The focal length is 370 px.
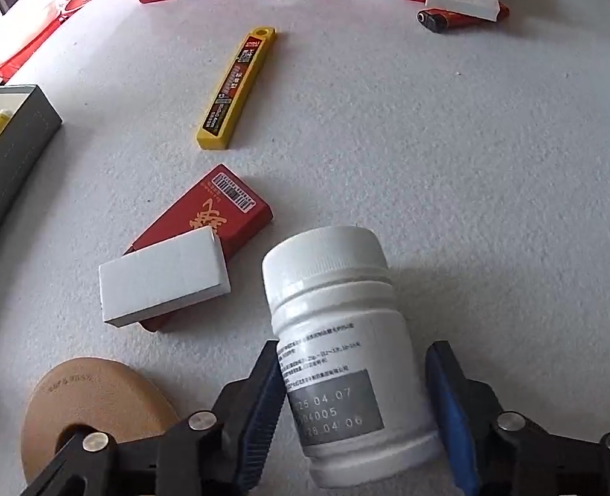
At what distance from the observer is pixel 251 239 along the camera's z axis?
14.8cm

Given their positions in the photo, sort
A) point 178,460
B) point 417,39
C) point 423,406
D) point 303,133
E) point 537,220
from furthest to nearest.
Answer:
point 417,39, point 303,133, point 537,220, point 423,406, point 178,460

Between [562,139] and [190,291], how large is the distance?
189mm

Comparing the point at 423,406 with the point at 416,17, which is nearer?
the point at 423,406

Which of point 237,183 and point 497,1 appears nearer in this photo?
point 237,183

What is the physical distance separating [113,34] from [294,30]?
0.556 ft

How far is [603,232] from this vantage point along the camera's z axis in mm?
131

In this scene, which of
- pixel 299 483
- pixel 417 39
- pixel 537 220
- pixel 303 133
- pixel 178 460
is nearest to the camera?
pixel 178 460

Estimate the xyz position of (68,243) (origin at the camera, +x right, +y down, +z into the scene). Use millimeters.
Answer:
(-120, -3, 160)

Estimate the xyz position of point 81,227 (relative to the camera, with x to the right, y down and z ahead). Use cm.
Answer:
(-11.3, -1.0, 16.3)

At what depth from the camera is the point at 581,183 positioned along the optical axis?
0.143 metres

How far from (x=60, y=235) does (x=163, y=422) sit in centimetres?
11.7

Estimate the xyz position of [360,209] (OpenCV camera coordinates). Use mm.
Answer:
(22, -15, 149)

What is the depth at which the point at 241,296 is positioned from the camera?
139 mm

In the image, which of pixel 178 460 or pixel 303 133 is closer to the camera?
pixel 178 460

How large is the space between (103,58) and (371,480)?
31.0 cm

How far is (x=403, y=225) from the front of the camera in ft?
0.471

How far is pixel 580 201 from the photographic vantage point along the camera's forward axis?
0.455 ft

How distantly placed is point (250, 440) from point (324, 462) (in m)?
0.022

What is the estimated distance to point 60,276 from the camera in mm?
153

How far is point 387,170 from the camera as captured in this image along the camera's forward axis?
156 millimetres

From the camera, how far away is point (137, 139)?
0.600 ft

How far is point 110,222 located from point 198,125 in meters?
0.066
